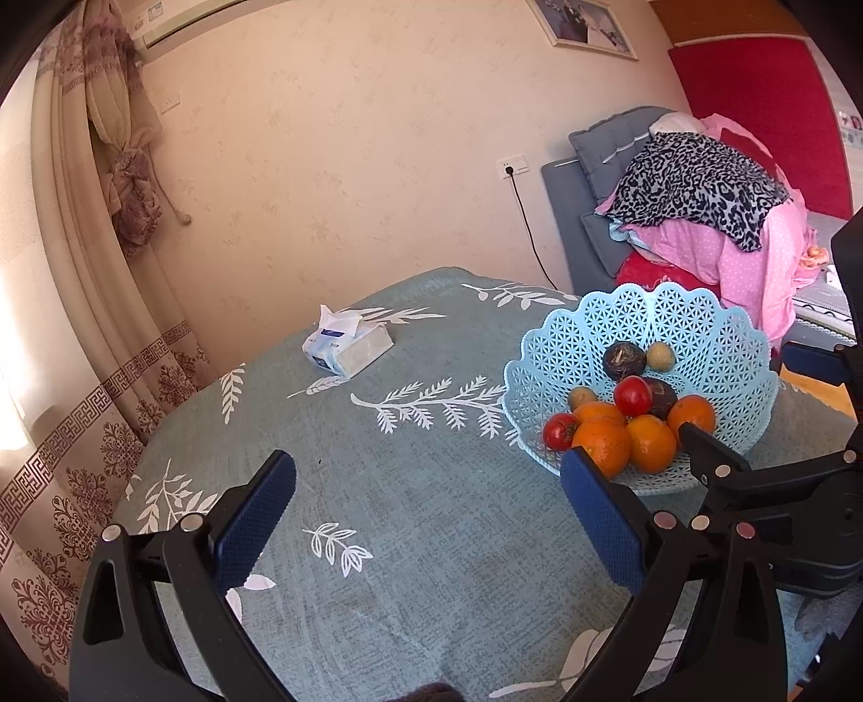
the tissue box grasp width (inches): 2.4
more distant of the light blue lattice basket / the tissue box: tissue box
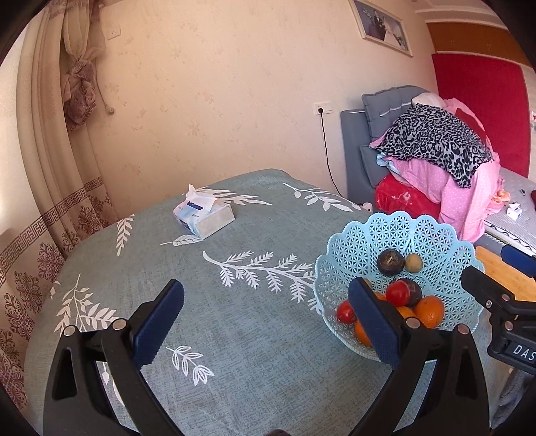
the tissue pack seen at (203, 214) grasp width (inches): 3.4
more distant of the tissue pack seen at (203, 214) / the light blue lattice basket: tissue pack
